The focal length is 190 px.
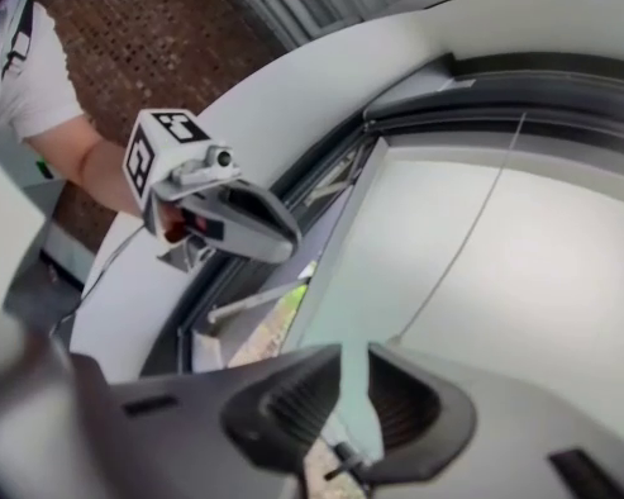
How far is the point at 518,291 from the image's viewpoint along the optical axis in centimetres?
18.9

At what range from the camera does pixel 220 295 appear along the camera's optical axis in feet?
1.512

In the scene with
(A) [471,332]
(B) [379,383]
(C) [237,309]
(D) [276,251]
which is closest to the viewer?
(B) [379,383]

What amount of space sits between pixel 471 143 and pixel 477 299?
1.083 feet

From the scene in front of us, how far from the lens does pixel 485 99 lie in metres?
0.194

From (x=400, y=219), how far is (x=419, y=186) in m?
0.095

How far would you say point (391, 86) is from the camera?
1.678 ft

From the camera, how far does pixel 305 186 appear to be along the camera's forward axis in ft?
1.519

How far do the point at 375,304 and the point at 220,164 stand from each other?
1.304 feet

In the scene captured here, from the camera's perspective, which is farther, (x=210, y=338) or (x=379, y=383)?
(x=210, y=338)

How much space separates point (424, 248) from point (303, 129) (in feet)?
1.442

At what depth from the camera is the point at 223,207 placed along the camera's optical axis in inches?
6.25

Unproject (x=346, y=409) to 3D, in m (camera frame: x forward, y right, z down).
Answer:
(0.381, 0.067, 0.393)

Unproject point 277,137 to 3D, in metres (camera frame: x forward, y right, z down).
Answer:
(0.462, -0.097, -0.288)

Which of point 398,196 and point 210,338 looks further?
point 210,338

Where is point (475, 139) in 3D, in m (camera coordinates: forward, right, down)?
(0.273, 0.327, -0.235)

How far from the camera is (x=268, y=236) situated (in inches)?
6.02

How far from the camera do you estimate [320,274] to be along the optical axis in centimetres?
56.1

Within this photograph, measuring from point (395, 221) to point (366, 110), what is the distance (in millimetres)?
337

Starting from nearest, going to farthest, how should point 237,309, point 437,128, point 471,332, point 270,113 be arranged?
point 471,332
point 437,128
point 270,113
point 237,309

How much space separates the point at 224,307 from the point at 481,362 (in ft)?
1.896

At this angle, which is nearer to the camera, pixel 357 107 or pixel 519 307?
pixel 519 307

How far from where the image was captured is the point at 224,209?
0.514 feet
